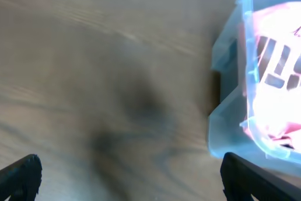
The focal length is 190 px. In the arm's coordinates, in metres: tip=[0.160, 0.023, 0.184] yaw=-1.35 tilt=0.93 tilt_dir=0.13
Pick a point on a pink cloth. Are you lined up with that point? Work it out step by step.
Pink cloth: at (283, 66)
Spot straight below the gripper: (109, 181)
Error right in the image ≈ 0.181 m
Error up in the image ≈ 0.110 m
Image right, in the arm's axes = (cos(yaw), sin(yaw)) = (cos(-1.35), sin(-1.35)) = (0.219, -0.976)
Image up, in the arm's axes = (-sin(yaw), cos(yaw)) = (0.976, 0.219)
Move = error right × image right + error up × image up = 0.181 × (0.219, -0.976) + 0.110 × (0.976, 0.219) = (0.147, -0.153) m
New position = tip + move = (0.160, 0.023) + (0.147, -0.153) = (0.307, -0.130) m
Distance to move = √(0.147² + (-0.153)²) = 0.212 m
Lined up (within 0.02 m)? 0.212 ≥ 0.02, so no
